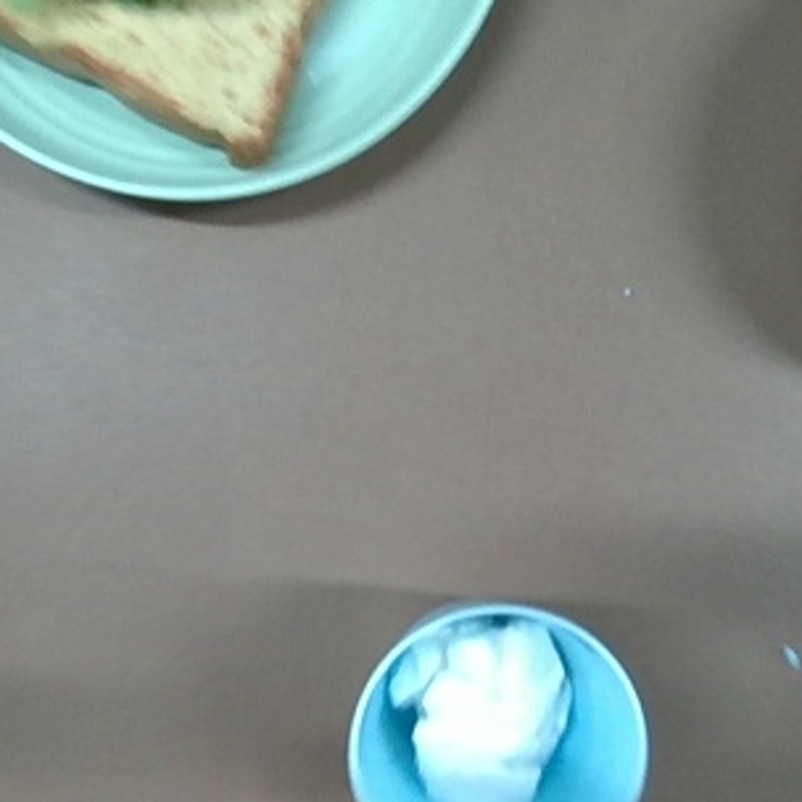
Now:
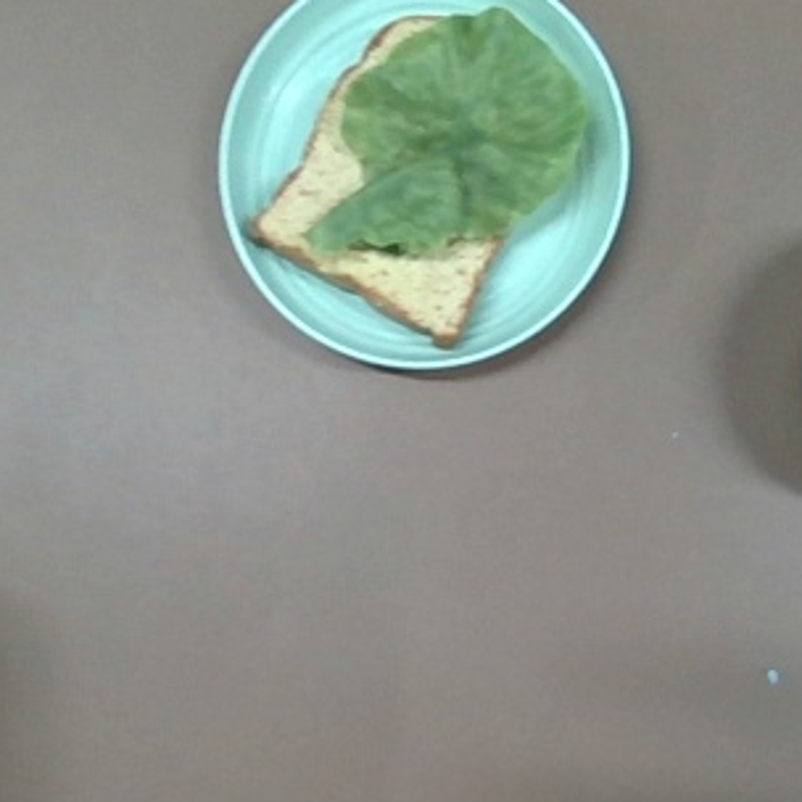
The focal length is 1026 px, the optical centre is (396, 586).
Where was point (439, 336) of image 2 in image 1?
[236, 144]
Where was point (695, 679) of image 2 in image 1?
[675, 668]
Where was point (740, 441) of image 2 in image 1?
[729, 295]
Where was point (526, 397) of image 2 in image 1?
[389, 242]
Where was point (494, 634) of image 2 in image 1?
[365, 620]
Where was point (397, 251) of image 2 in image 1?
out of view
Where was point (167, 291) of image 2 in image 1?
out of view
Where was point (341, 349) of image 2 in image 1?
[80, 176]
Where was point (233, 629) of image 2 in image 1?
out of view
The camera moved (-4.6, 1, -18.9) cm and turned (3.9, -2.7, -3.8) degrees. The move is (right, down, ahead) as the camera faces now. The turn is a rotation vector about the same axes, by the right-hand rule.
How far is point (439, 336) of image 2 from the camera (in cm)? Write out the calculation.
Same point in image 1: (236, 144)
Lens distortion: small
Without the rotation = (236, 144) rotated by (-3.9, 2.7, 3.8) degrees = (315, 219)
Shift in x = 315 − 439 = -124 px
Pixels from centre = 315 − 396 = -81 px
Depth = (focal length × move right − pixels from centre × move ahead) / shift = (1026 × (-4.6) − (-81) × (-18.9)) / (-124) = (-4719.6 − 1530.9) / (-124) = -6250.5 / (-124) = 50.4 cm
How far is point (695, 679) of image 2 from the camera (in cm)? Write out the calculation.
Same point in image 1: (675, 668)
Lens distortion: small
Without the rotation = (675, 668) rotated by (-3.9, 2.7, 3.8) degrees = (722, 761)
Shift in y = 761 − 679 = 82 px
Pixels from centre = 761 − 586 = 175 px
Depth = (focal length × move down − pixels from centre × move ahead) / shift = (1026 × 1 − 175 × (-18.9)) / 82 = (1026 − (-3307.5)) / 82 = 4333.5 / 82 = 52.8 cm
